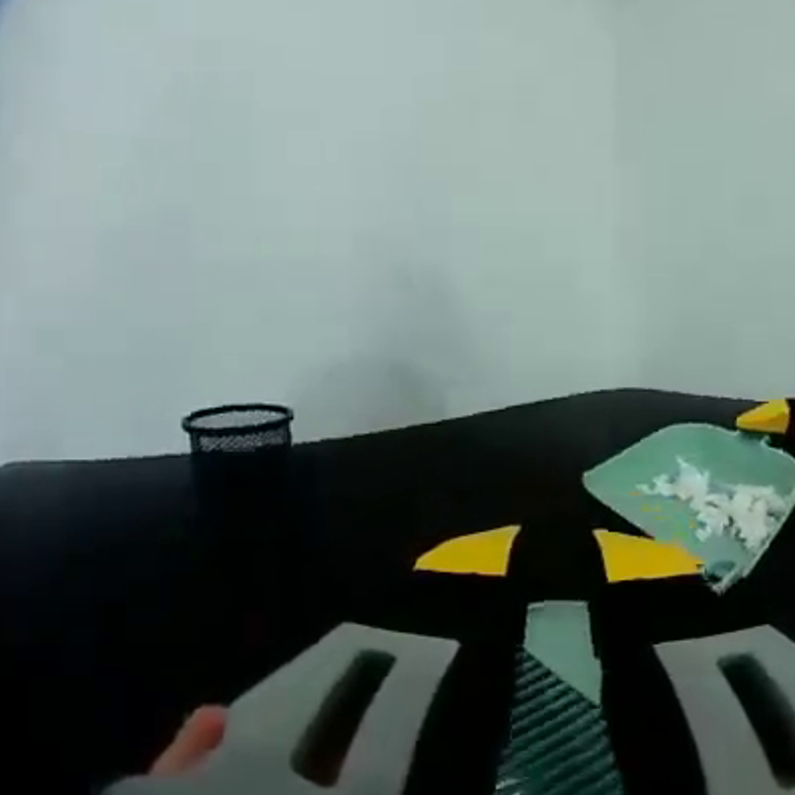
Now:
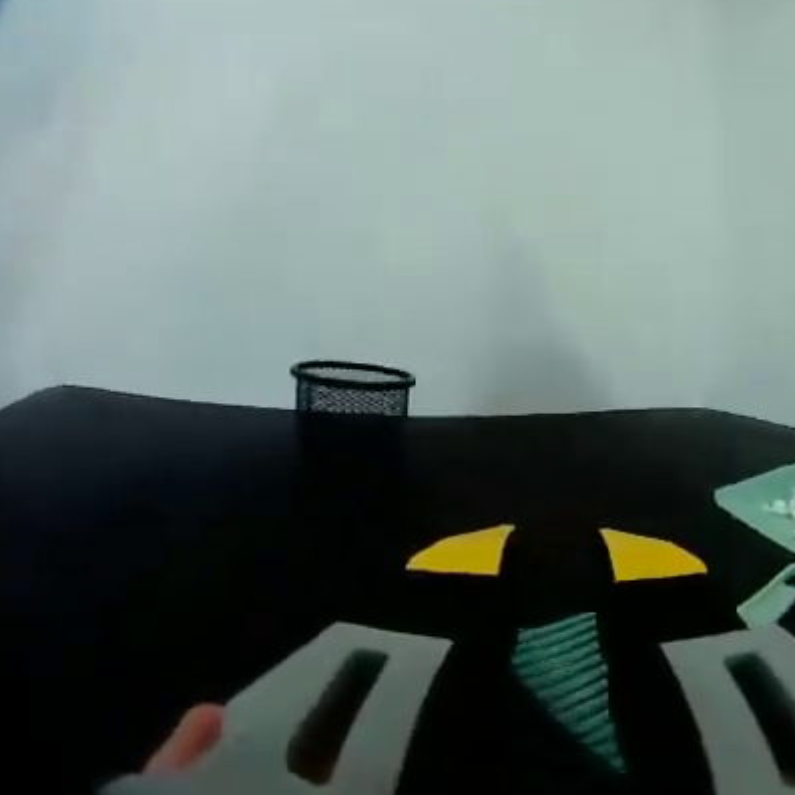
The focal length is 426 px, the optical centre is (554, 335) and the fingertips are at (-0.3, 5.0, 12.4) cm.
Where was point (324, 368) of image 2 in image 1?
[211, 415]
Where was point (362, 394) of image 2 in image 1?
[246, 437]
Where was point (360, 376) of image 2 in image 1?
[243, 419]
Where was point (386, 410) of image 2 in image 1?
[271, 444]
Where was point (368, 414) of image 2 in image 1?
[255, 451]
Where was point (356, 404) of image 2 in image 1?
[243, 445]
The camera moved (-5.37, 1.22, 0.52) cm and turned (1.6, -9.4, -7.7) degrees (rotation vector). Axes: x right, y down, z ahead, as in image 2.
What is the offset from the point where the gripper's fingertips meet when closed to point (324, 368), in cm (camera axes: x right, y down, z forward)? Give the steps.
Match in image 1: (211, 415)
Lens distortion: too large to triangulate
Depth: about 27.6 cm
Right of the camera: about -16.7 cm
Down from the camera: about 2.4 cm
From the fingertips = (right, down, depth) - fingertips = (-16.7, 2.4, 27.6) - (-0.3, 5.0, 12.4) = (-16.4, -2.6, 15.2) cm
Would closing now pinch that exact spot? no
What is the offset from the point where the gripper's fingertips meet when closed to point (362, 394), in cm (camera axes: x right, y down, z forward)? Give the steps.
Match in image 1: (246, 437)
Lens distortion: too large to triangulate
Depth: about 23.3 cm
Right of the camera: about -11.4 cm
Down from the camera: about 3.5 cm
From the fingertips = (right, down, depth) - fingertips = (-11.4, 3.5, 23.3) - (-0.3, 5.0, 12.4) = (-11.1, -1.5, 10.9) cm
Would closing now pinch that exact spot? no
